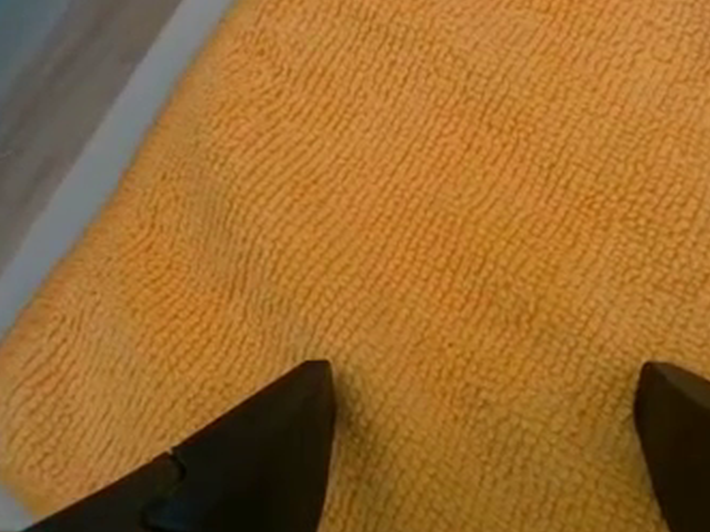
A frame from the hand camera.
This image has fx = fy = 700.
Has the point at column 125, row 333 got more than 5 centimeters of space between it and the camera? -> yes
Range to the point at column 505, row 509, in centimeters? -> 10.2 centimeters or so.
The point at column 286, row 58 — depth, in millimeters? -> Maybe 128 millimeters.
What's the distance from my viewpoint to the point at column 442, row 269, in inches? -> Looks like 4.4 inches.
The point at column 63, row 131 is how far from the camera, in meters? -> Depth: 0.130 meters.
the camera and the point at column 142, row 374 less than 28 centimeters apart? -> yes
